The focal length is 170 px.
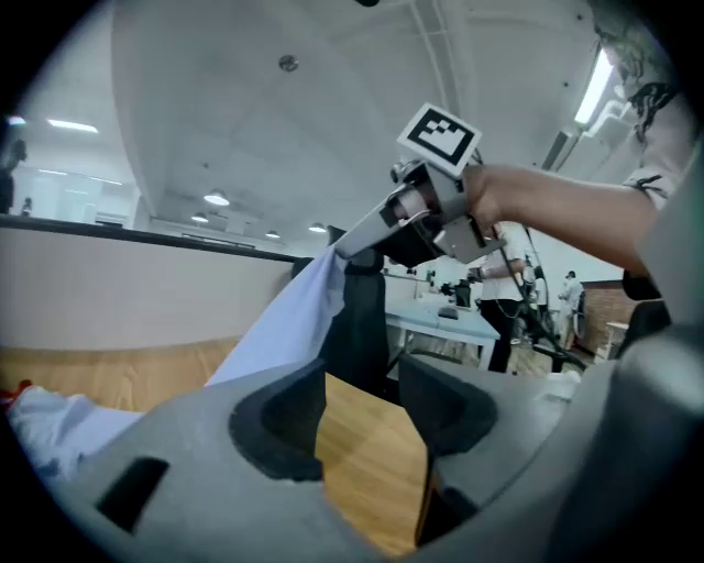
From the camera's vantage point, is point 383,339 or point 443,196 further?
point 383,339

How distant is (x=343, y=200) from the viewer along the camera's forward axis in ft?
17.296

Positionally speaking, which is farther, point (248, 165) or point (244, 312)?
point (248, 165)

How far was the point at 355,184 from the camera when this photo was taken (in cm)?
431.2

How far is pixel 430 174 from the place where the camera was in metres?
0.121

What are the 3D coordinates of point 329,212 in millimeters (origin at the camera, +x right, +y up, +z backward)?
(-971, 2293, -5573)

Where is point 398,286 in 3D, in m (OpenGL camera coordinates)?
(0.430, -0.089, -1.681)

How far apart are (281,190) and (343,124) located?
10.507 ft

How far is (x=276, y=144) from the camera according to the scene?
272.7 centimetres

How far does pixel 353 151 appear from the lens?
3.001 metres

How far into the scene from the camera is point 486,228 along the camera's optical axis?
0.474ft

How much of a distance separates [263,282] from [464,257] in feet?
1.689

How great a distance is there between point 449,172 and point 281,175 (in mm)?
5081

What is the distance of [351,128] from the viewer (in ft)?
7.794

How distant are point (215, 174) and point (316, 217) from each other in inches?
137.94

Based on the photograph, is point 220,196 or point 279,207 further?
point 279,207

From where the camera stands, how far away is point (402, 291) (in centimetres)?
179.3

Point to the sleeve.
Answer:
[287, 320]
